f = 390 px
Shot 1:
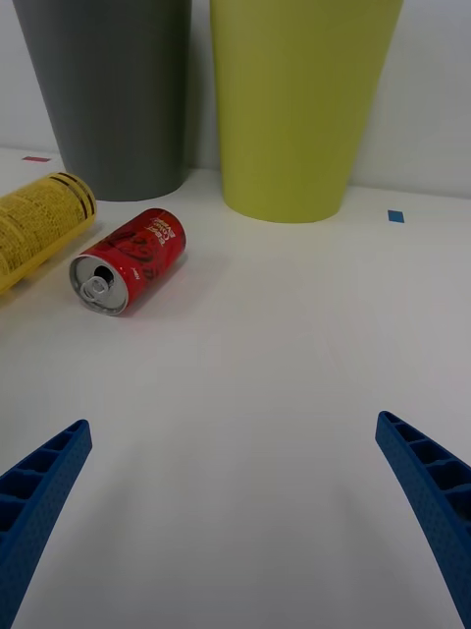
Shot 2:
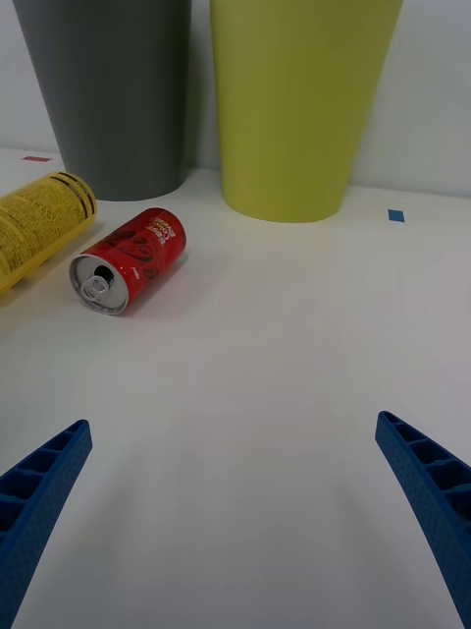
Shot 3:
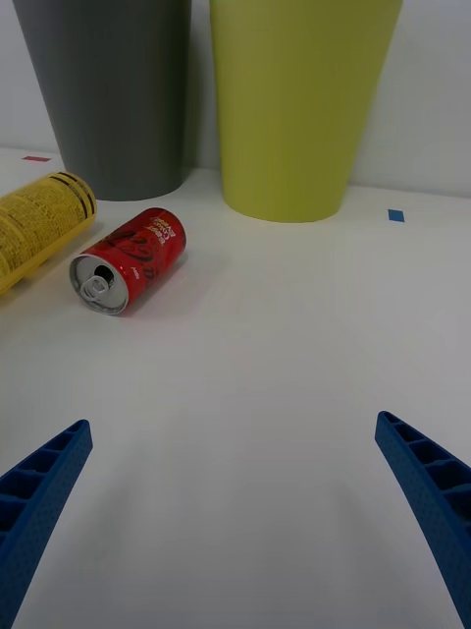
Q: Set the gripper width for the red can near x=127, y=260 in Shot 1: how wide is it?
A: 2 inches.
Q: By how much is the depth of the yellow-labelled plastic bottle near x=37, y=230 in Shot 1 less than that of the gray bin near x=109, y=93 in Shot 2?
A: 3 inches.
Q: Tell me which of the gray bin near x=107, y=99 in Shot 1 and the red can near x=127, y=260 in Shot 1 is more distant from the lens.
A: The gray bin.
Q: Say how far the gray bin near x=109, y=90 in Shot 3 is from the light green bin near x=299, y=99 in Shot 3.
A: 8 inches.
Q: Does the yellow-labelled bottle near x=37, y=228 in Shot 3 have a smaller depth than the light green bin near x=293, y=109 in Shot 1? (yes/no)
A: Yes.
